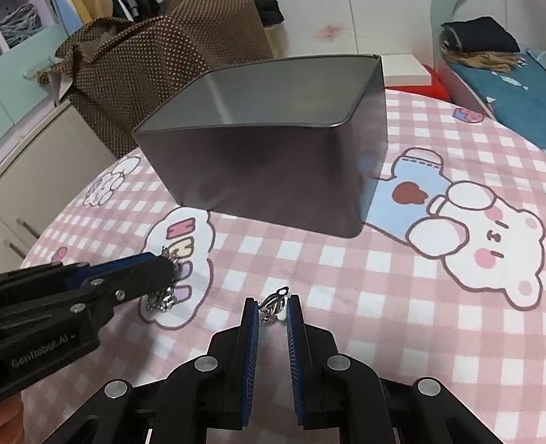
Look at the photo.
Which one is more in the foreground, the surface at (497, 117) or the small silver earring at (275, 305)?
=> The small silver earring at (275, 305).
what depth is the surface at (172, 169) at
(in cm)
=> Roughly 18.1 cm.
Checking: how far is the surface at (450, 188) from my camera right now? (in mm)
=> Roughly 156 mm.
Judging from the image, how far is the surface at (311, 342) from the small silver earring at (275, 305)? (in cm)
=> Roughly 4.9 cm.
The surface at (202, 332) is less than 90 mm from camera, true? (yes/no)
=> No.
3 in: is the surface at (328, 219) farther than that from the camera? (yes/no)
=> Yes.
